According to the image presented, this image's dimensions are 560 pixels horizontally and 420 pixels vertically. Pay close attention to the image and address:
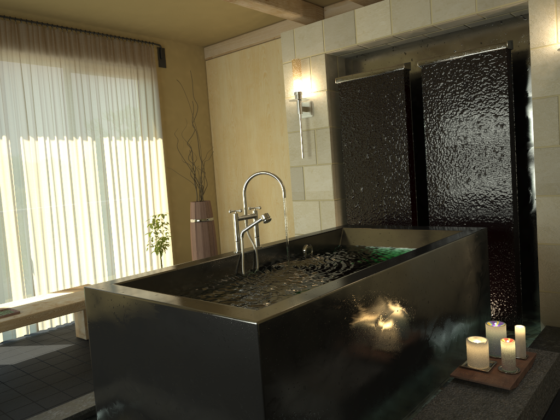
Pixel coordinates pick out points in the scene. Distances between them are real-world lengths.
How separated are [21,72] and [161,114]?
55.0 inches

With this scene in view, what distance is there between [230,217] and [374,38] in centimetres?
259

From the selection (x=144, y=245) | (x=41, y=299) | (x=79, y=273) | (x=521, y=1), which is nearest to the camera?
(x=521, y=1)

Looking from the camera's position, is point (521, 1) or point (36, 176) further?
point (36, 176)

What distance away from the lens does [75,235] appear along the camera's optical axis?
14.1 ft

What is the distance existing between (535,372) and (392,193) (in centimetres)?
180

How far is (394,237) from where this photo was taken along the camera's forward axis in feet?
10.8

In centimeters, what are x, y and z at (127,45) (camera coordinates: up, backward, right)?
(152, -470, -148)

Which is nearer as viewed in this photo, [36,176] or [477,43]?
[477,43]

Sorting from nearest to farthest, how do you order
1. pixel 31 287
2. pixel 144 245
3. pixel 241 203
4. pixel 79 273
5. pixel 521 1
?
pixel 521 1 < pixel 31 287 < pixel 79 273 < pixel 144 245 < pixel 241 203

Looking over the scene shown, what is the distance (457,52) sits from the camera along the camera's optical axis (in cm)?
335

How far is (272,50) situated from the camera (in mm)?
4837

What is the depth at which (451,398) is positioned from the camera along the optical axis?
2.03 m

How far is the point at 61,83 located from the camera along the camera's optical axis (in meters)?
4.21

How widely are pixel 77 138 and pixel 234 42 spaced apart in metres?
1.93

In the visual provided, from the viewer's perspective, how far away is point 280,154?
16.1ft

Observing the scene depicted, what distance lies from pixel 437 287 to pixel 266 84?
3.10m

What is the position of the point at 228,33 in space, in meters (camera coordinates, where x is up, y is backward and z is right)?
(1.75, -5.03, -0.53)

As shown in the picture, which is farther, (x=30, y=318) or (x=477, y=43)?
(x=477, y=43)

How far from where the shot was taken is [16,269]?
3904mm

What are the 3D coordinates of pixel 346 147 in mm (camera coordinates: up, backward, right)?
(458, -4018, 555)

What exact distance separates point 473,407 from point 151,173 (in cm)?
377

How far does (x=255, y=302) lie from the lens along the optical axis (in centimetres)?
212
